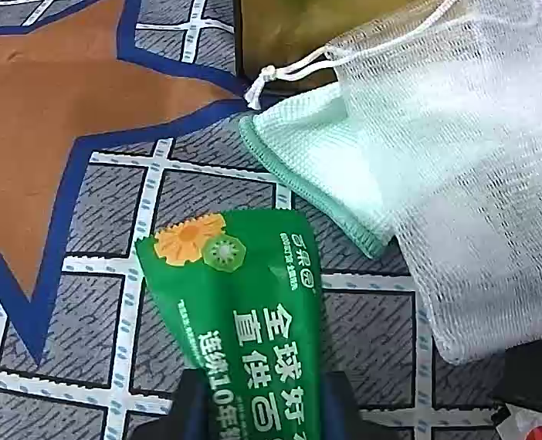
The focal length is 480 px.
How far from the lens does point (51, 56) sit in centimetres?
18.8

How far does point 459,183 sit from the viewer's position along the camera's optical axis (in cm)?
12.4

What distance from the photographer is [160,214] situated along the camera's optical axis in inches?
5.79

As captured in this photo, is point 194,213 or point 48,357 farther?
point 194,213

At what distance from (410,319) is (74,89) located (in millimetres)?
153

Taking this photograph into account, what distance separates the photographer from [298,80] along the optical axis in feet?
0.567

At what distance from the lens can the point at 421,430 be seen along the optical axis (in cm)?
11.6

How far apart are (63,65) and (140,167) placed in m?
0.074

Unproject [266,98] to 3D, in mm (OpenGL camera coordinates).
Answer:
(-2, 46, -177)

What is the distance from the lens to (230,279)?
121 mm

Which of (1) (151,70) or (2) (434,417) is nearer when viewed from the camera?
(2) (434,417)

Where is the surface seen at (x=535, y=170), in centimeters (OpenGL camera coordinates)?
(7.1, 1.4, -11.3)

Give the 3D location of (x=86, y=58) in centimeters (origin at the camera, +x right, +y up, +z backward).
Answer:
(-7.9, 7.2, -18.8)

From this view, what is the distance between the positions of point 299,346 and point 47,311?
0.076 metres

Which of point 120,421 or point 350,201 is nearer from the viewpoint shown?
point 120,421

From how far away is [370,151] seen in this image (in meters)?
0.137

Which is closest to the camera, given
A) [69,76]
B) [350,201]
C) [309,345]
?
[309,345]

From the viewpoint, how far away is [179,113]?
17.2 centimetres

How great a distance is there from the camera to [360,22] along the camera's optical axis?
147 mm

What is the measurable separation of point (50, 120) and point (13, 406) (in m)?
0.108

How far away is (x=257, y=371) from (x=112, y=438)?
0.148 feet

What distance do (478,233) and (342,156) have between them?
0.046 m

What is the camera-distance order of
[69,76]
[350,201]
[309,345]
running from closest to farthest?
[309,345] → [350,201] → [69,76]
